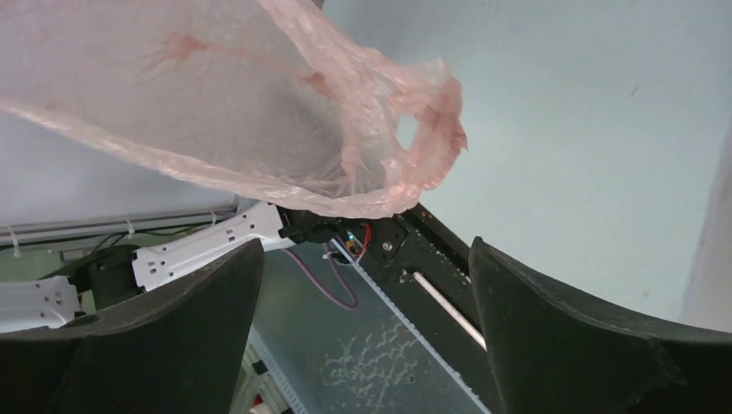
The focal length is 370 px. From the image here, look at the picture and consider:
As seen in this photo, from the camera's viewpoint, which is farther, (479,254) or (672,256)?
(672,256)

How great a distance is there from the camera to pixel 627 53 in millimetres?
352

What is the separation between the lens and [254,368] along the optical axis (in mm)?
834

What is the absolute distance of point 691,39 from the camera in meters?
0.32

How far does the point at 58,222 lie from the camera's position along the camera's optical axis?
61.9 centimetres

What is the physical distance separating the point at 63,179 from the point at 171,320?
2.189 ft

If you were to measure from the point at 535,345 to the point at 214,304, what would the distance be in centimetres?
8.5

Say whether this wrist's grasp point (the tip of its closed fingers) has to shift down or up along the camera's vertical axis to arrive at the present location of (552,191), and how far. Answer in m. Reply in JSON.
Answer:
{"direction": "up", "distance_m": 0.035}

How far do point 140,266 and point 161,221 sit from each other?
308 millimetres

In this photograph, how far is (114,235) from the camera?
67.7 centimetres

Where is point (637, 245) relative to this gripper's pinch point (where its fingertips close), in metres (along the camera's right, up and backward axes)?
(0.263, -0.020, -0.210)

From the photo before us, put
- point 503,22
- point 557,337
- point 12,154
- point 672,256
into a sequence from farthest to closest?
point 12,154 → point 503,22 → point 672,256 → point 557,337

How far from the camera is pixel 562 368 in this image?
80 mm

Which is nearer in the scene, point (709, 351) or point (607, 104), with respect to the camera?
point (709, 351)

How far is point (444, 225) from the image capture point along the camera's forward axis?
1.641ft

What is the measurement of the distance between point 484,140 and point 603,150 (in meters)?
0.13

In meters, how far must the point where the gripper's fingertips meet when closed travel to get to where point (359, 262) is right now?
0.46

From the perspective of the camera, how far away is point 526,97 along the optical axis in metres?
0.42

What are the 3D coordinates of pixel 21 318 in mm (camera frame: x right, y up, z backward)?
(-358, -115, -379)

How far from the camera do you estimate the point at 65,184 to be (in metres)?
0.58

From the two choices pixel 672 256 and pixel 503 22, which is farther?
pixel 503 22

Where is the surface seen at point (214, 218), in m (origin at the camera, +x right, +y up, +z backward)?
(-0.333, -0.025, -0.801)

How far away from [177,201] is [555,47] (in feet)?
2.30

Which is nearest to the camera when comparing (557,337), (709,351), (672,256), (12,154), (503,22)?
(709,351)

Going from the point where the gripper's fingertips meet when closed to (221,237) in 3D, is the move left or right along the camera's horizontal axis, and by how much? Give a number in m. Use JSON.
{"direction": "left", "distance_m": 0.184}

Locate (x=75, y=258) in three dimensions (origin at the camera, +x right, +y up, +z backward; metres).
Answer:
(-0.512, -0.089, -0.642)

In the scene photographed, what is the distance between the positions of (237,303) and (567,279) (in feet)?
1.27
